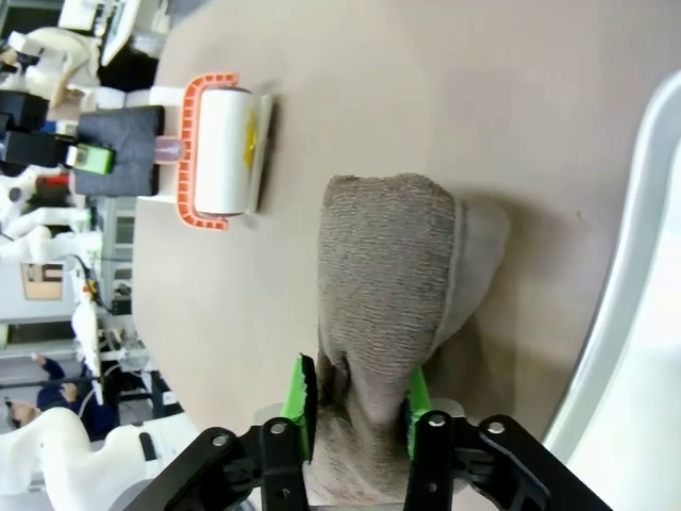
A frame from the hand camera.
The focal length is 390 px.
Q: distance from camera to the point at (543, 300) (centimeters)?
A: 17.0
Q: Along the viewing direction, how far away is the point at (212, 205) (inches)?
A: 12.3
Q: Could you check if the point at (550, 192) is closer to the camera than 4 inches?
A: No
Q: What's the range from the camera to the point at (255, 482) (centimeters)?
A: 9.6
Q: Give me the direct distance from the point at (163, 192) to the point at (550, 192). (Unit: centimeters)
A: 31.5
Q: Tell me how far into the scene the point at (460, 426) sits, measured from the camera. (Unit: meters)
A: 0.103
